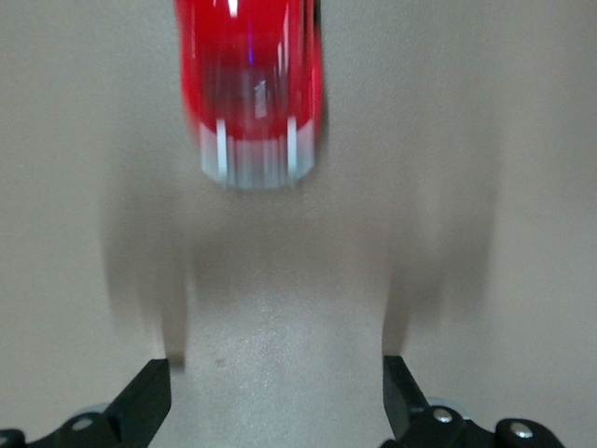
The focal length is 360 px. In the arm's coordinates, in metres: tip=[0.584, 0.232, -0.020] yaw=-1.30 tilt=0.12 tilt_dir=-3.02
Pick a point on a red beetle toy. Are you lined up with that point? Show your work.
Red beetle toy: at (251, 89)
Where the gripper would land: (278, 364)
Offset right in the image ≈ -0.002 m
Offset up in the image ≈ 0.115 m
Image right, in the arm's axes = (cos(yaw), sin(yaw)) = (cos(-1.30), sin(-1.30)) = (0.267, -0.964)
Image up, in the arm's axes = (-sin(yaw), cos(yaw)) = (0.964, 0.267)
Move = offset right × image right + offset up × image up = -0.002 × (0.267, -0.964) + 0.115 × (0.964, 0.267) = (0.110, 0.033) m
Target = tip + move = (0.584, 0.232) + (0.110, 0.033) = (0.694, 0.265) m
Length of the move = √(0.110² + 0.033²) = 0.115 m
Lined up (within 0.02 m)? 0.115 ≥ 0.02, so no
